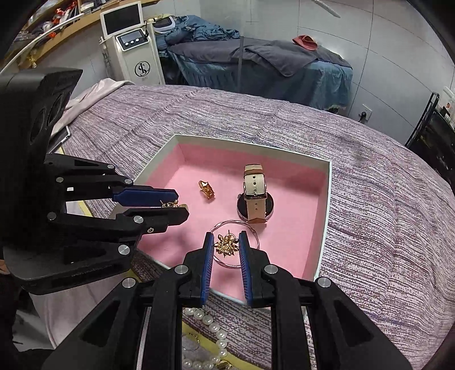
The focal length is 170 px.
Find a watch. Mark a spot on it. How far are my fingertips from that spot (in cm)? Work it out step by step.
Where the fingertips would meet: at (228, 239), depth ≈ 12.9 cm
Watch: at (255, 186), depth ≈ 14.1 cm
Ahead = object depth − fingertip depth = 14.1 − 12.9 = 1.2 cm
Right of the fingertips ≈ 2.2 cm
Down from the fingertips ≈ -4.0 cm
Straight-line distance = √(ahead² + right² + down²) = √(1.2² + 2.2² + (-4.0)²) = 4.7 cm
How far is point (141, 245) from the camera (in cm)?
18.2
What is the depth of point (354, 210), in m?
0.16
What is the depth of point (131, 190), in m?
0.13
